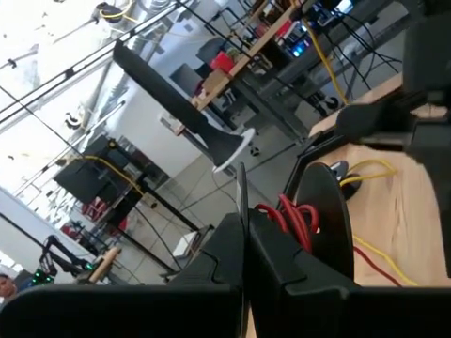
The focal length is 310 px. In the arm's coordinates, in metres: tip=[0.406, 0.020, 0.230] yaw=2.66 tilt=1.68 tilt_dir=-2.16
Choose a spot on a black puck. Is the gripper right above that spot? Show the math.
Black puck: at (333, 227)
Spot straight below the gripper: below the image
Gap right in the image ≈ 0.022 m
Gap up in the image ≈ 0.008 m
Image right, in the arm's axes = (cos(yaw), sin(yaw)) = (cos(2.66), sin(2.66)) = (-0.886, 0.463)
Image up, in the arm's axes = (-sin(yaw), cos(yaw)) = (-0.463, -0.886)
Move = gap right × image right + gap up × image up = 0.022 × (-0.886, 0.463) + 0.008 × (-0.463, -0.886) = (-0.023, 0.003) m
New position = tip + move = (0.406, 0.020) + (-0.023, 0.003) = (0.383, 0.023) m
Length of the move = √((-0.023)² + 0.003²) = 0.023 m
Lined up (within 0.02 m)? 0.023 ≥ 0.02, so no
